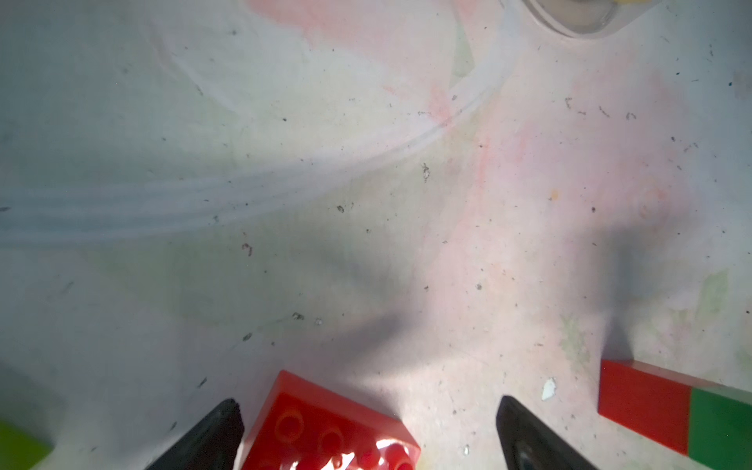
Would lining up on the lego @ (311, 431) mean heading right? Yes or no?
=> No
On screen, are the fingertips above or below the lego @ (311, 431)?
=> Above
